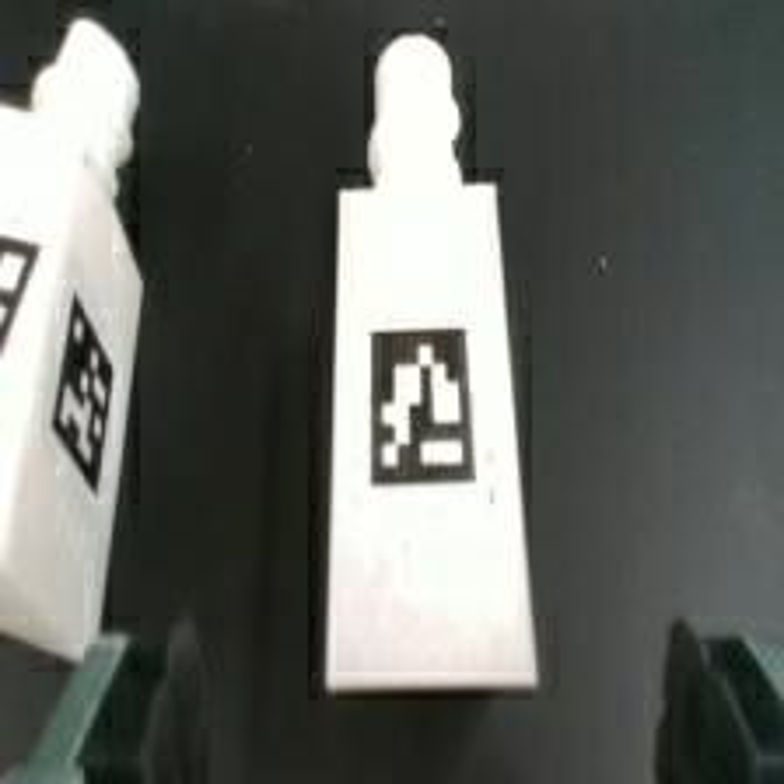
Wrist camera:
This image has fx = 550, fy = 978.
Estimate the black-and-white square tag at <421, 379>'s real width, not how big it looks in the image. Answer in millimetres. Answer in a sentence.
Width-wise, the black-and-white square tag at <421, 379> comes in at 18 mm.
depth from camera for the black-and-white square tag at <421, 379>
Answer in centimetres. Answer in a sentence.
The black-and-white square tag at <421, 379> appears at a camera distance of 10.7 cm.
